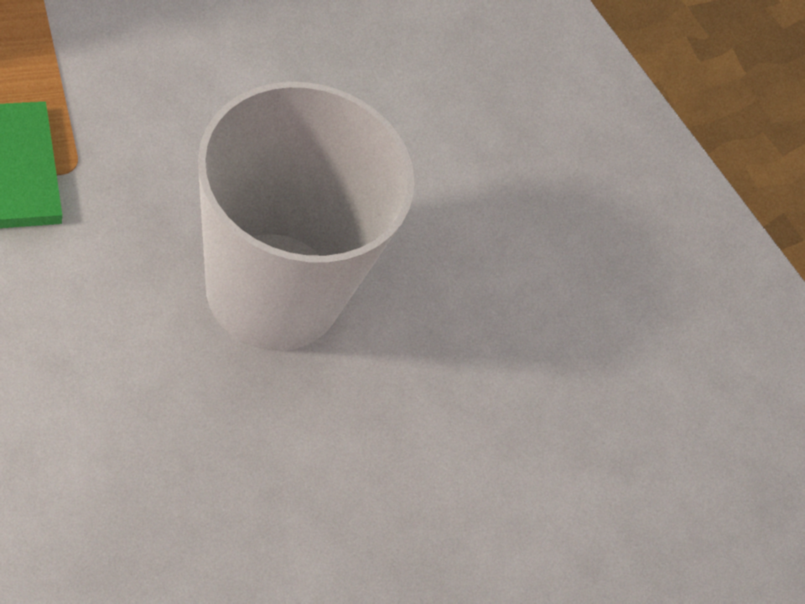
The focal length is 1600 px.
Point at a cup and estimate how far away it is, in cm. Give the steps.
Position in the image: (298, 201)
Endpoints: (300, 82), (316, 338)
Span in the image = √((316 - 300)² + (338 - 82)²) = 256 px
Actual span ≈ 11.7 cm
Depth = focal length × actual span / span in the image = 1600 × 11.7 / 256 = 73.1 cm
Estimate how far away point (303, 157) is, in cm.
70.7
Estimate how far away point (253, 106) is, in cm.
67.3
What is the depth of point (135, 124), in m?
0.77
